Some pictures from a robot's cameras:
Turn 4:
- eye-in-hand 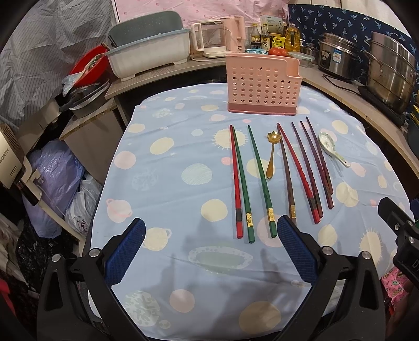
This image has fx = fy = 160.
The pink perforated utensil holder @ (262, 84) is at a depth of 31.6 cm.
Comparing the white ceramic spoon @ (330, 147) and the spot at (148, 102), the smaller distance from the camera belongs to the white ceramic spoon @ (330, 147).
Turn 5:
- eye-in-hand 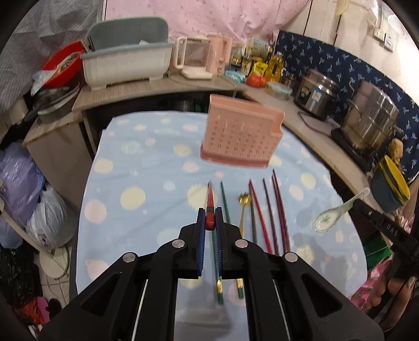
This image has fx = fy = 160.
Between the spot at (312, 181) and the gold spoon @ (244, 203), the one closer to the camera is the gold spoon @ (244, 203).
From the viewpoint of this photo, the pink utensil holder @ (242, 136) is 34.6 cm away.
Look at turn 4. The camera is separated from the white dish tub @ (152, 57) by 56.0 cm.
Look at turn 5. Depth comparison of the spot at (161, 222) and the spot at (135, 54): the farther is the spot at (135, 54).
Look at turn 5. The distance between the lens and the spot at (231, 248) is 7.4 cm.
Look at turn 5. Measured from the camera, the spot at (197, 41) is 57.4 cm away.
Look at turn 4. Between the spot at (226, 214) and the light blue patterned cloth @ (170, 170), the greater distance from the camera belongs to the light blue patterned cloth @ (170, 170).
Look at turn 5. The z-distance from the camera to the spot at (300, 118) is 67.6 cm.
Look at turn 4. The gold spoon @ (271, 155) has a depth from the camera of 27.3 cm.
